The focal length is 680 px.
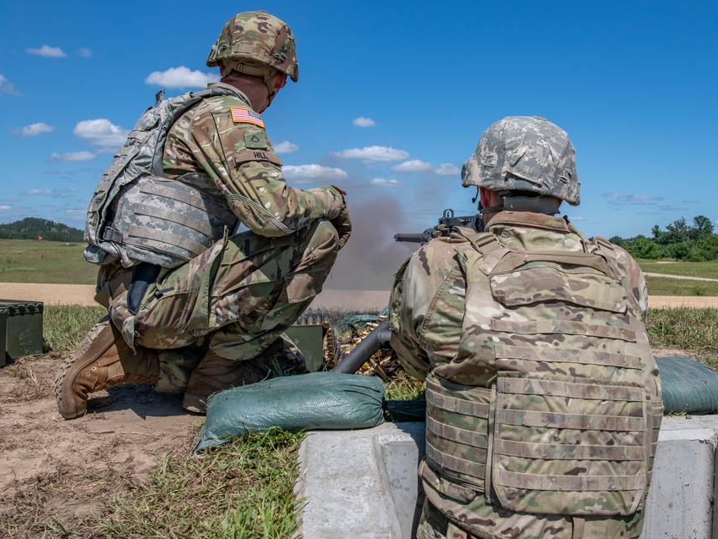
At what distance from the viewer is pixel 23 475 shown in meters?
2.89

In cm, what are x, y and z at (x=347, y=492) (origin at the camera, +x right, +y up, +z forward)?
(-4, -75, 230)

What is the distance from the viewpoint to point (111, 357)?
3555 mm

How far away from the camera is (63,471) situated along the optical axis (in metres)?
2.90

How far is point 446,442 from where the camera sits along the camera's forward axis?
7.05ft

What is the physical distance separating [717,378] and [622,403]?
1.52 meters

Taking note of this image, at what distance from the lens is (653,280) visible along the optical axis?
65.3 ft

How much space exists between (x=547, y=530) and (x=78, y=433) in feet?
7.73

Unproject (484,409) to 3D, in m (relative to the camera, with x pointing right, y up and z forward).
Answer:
(0.37, -0.42, 2.04)

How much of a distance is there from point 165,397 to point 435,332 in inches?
92.0

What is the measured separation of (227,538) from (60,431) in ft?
5.10

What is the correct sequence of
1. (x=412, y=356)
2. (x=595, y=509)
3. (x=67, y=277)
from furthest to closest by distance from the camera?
(x=67, y=277)
(x=412, y=356)
(x=595, y=509)

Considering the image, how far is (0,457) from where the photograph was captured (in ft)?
10.0

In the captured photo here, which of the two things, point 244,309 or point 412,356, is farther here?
point 244,309

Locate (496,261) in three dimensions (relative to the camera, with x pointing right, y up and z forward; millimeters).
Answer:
(421, 24, 2109)

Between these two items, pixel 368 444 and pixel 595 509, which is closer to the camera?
pixel 595 509

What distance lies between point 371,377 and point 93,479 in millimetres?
1247

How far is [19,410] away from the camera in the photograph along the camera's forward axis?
3.70 meters

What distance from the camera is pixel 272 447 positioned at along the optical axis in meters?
2.82

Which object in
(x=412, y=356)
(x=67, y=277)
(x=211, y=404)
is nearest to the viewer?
(x=412, y=356)

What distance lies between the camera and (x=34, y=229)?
6477cm

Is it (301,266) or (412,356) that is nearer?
(412,356)

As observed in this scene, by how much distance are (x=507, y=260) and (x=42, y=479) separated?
6.95 ft
